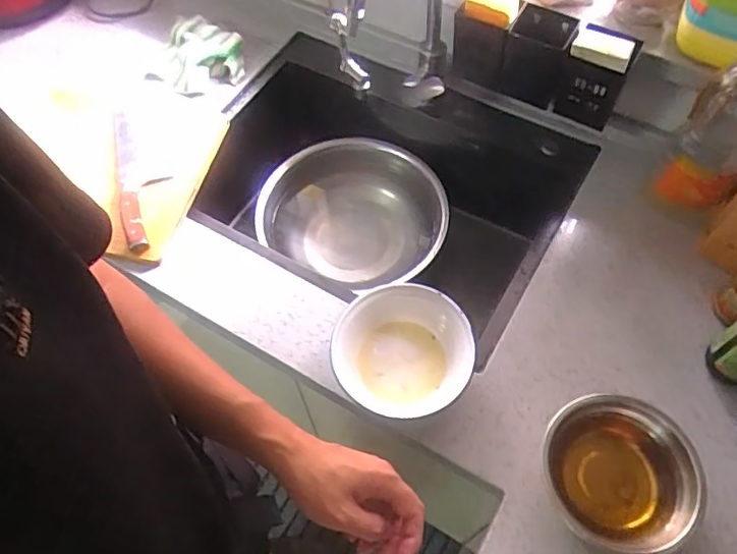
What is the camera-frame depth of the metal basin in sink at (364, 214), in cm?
104.2
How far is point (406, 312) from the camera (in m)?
0.69
